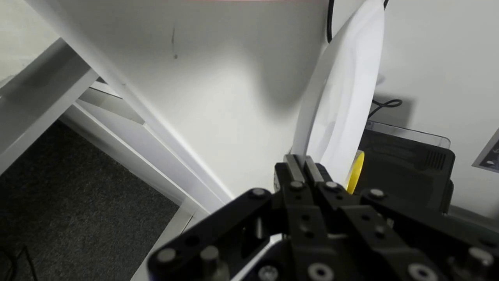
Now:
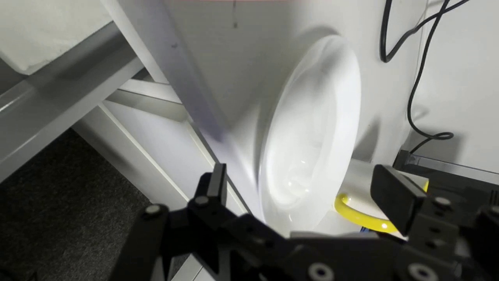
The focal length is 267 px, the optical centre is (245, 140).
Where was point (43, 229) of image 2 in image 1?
[26, 204]
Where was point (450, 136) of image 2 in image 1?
[399, 103]
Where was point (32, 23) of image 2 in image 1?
out of view
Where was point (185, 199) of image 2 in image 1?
[160, 174]
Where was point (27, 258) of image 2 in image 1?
[14, 231]
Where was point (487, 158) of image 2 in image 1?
[432, 120]
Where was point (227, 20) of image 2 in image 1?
[168, 55]
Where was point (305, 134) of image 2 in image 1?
[252, 125]
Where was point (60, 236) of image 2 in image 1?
[44, 209]
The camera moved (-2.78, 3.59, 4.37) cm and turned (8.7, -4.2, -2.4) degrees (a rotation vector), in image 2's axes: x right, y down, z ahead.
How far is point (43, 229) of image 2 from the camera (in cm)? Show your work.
Match in image 1: (26, 204)
Lens distortion: small
Without the rotation = (26, 204) rotated by (-8.7, 4.2, 2.4) degrees = (45, 235)
Parallax in y = 235 - 229 = 6 px, too small to triangulate
Estimated depth ≈ 92.4 cm
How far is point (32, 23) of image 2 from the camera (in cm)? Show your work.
Match in image 1: out of view, so can't triangulate
Estimated depth ≈ 20.2 cm
